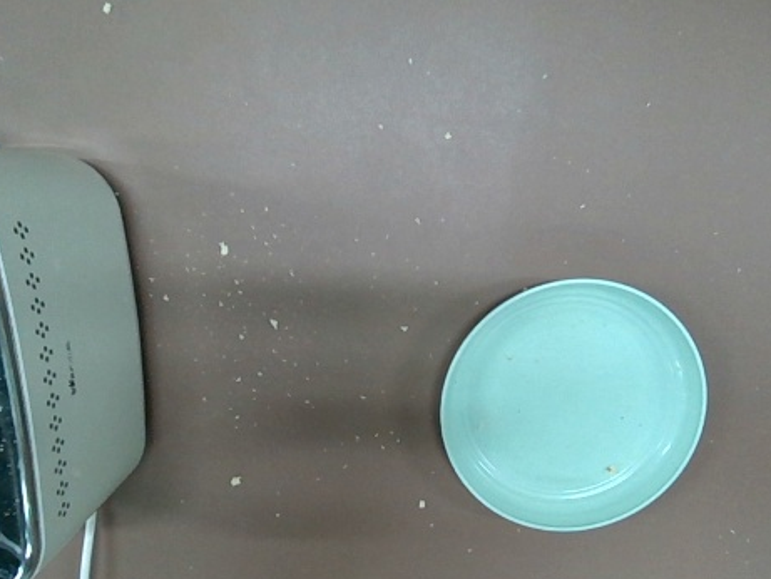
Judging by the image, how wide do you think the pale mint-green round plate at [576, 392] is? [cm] 20.0 centimeters
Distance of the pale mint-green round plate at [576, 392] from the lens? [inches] 19.7 inches
